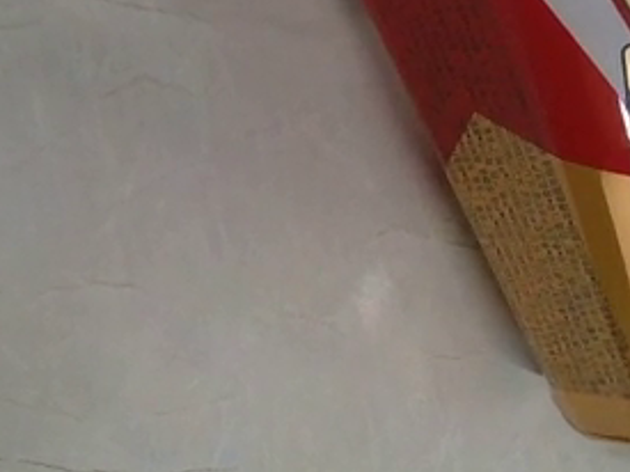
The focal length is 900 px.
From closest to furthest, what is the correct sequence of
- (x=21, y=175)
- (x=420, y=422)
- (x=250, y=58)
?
(x=21, y=175) → (x=250, y=58) → (x=420, y=422)

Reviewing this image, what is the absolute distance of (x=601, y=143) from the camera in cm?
16.9

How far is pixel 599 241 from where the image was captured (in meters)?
0.18

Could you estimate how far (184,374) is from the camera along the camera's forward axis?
182 millimetres

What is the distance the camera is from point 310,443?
0.647ft

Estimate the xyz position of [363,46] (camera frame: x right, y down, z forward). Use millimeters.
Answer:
(11, -44, 208)

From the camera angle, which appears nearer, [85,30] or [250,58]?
[85,30]

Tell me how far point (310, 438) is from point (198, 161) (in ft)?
0.21

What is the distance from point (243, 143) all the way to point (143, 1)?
3.6cm

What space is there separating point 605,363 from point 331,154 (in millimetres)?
72

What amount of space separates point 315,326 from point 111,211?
0.05 m

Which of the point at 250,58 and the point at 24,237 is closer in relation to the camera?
the point at 24,237

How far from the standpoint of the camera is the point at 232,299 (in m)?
0.19

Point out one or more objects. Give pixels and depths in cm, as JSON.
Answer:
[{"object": "red-and-gold labelled bottle", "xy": [608, 97], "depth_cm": 16.5}]

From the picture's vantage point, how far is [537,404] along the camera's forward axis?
234mm

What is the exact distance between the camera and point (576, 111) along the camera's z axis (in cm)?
16.7

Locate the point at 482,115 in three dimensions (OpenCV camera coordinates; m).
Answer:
(0.034, -0.024, 0.181)

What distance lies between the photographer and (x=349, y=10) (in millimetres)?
206
